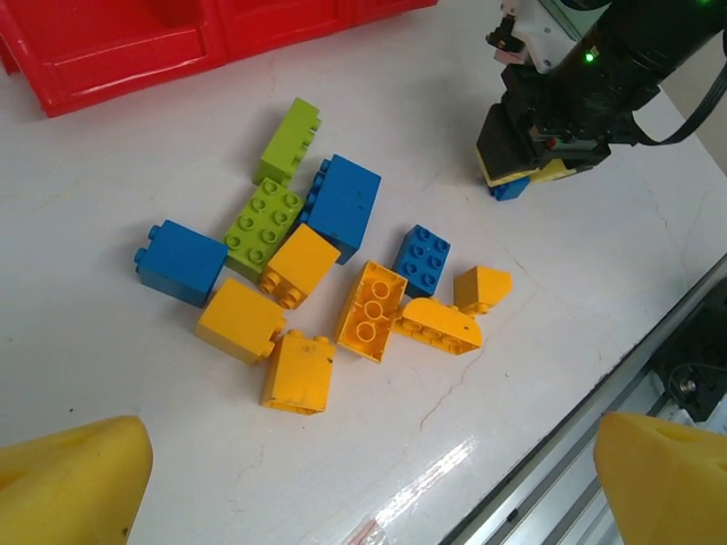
For the log: distance between pixel (386,26) and pixel (662,345)?
A: 0.703 meters B: 0.138 meters C: 0.238 meters D: 0.409 meters

D

From the camera, how far is pixel (117,519)?
A: 0.127 meters B: 0.084 meters

B

What's the z-distance of pixel (464,34) from the camera?
A: 1.578 meters B: 0.479 meters C: 0.870 meters

B

How big is the depth gap between pixel (491,198) and pixel (174,150)?
A: 0.170 meters B: 0.104 meters

B

Report the depth value at pixel (368,236).
A: 0.680 meters B: 0.338 meters

B

Where along the depth axis is pixel (662,345), counting from the camera?
A: 0.676 meters B: 0.426 meters C: 0.269 meters

B

What's the as-the-crow-flies distance from pixel (464,34) to pixel (117,519)?
A: 0.736 meters B: 0.370 meters C: 0.522 meters

C

